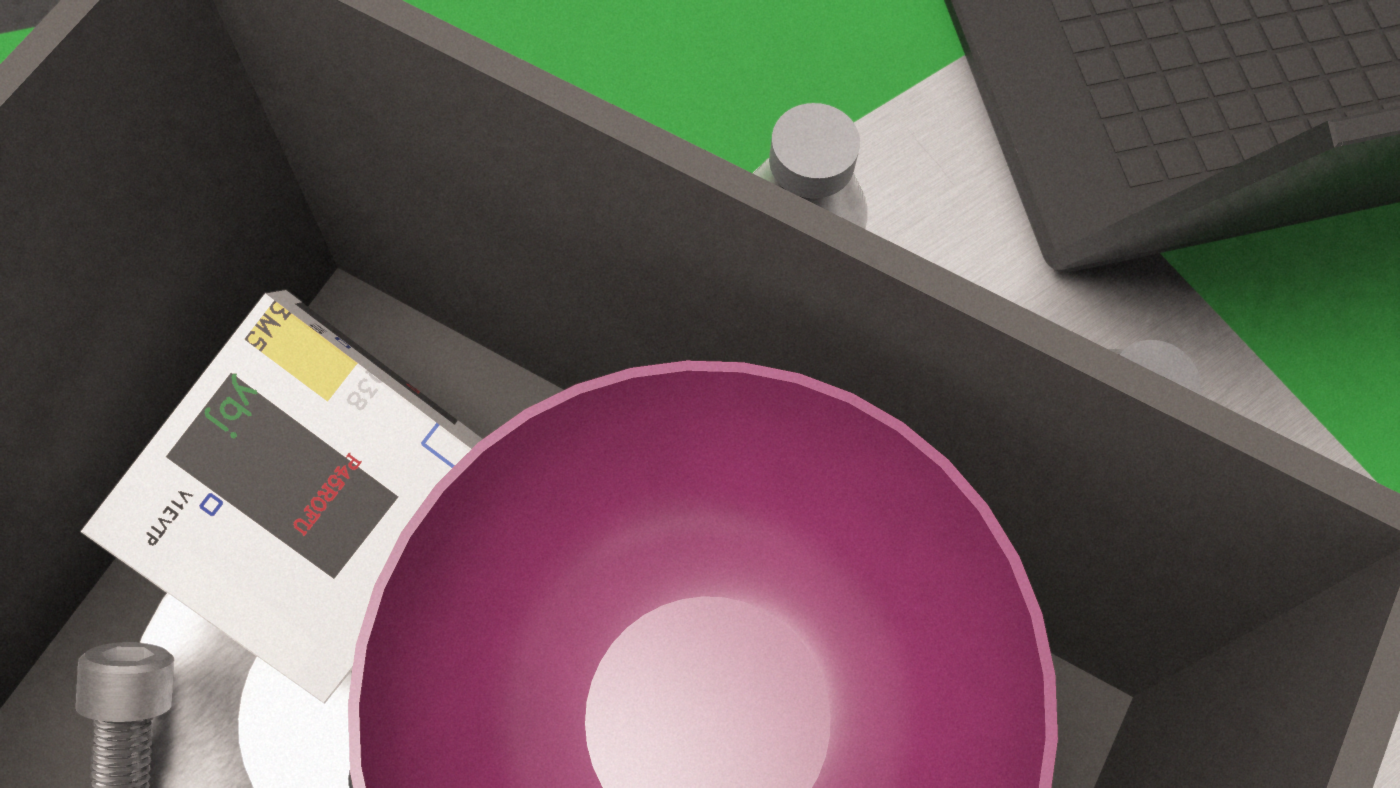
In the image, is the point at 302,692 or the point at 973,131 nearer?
the point at 302,692

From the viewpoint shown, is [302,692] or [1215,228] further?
[1215,228]

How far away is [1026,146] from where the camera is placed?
0.620 meters

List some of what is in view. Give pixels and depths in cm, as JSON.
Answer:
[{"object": "box", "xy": [282, 490], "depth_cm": 45.9}]

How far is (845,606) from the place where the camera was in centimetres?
41.0

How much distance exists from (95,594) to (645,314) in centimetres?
25.8

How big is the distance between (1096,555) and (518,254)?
8.74 inches

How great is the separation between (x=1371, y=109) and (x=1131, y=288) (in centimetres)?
15.1

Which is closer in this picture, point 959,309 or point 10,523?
point 959,309

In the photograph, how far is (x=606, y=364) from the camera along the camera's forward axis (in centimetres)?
52.4

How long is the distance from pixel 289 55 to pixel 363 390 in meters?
0.112

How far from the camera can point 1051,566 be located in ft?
1.524

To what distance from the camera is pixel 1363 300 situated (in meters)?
0.608

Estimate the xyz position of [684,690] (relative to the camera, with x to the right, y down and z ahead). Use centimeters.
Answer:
(-0.5, 9.0, 40.9)

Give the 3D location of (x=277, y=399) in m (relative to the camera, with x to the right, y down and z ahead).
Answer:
(-0.143, 0.002, 0.455)

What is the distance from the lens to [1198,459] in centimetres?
35.4

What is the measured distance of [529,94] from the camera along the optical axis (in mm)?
376

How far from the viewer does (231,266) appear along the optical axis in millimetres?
516
